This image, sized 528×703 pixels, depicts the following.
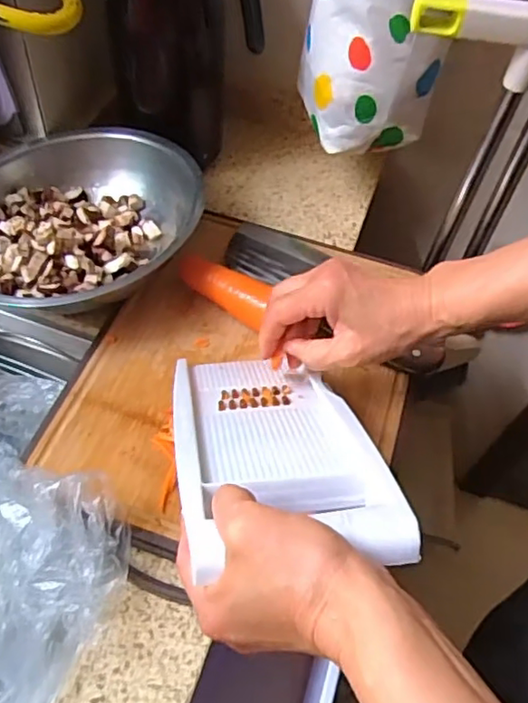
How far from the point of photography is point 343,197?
2.413ft

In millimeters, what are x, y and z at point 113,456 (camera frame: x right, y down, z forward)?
(-127, 88, 501)

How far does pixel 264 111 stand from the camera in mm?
785

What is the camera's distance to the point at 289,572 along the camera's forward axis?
272 millimetres

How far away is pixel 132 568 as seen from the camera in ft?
1.49

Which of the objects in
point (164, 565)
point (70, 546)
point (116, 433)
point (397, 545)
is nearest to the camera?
point (397, 545)

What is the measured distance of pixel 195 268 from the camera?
592mm

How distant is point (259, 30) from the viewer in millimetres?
599

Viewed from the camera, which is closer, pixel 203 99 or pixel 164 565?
pixel 164 565

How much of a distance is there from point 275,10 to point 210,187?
0.704 ft

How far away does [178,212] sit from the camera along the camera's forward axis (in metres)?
0.64

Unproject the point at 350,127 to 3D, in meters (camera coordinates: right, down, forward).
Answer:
(0.089, -0.233, 0.628)

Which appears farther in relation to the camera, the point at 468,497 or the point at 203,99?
the point at 468,497

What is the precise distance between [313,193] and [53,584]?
52.1 cm

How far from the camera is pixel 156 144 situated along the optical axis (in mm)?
644

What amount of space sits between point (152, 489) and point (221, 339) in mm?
162

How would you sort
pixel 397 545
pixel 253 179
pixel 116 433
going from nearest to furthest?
pixel 397 545
pixel 116 433
pixel 253 179

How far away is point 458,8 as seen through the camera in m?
0.46

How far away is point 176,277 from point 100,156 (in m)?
0.18

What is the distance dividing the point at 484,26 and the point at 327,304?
25.4 cm

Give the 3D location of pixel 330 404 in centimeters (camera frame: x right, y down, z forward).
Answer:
(5.0, 4.1, 46.0)

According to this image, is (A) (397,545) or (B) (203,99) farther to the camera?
(B) (203,99)

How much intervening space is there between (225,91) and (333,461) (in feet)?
1.85
